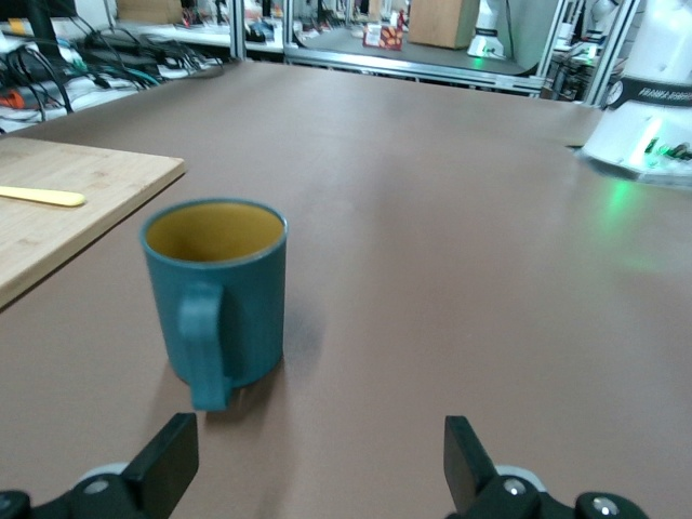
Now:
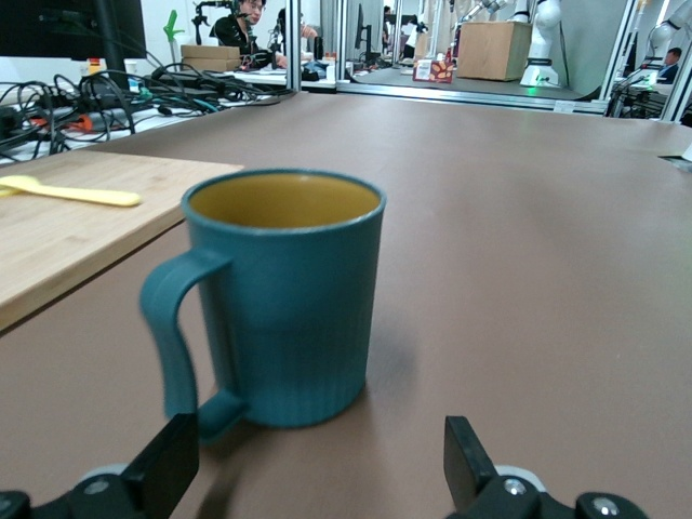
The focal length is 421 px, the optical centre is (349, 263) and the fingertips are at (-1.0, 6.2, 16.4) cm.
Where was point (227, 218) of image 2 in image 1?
[175, 252]
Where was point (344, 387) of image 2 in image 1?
[261, 363]
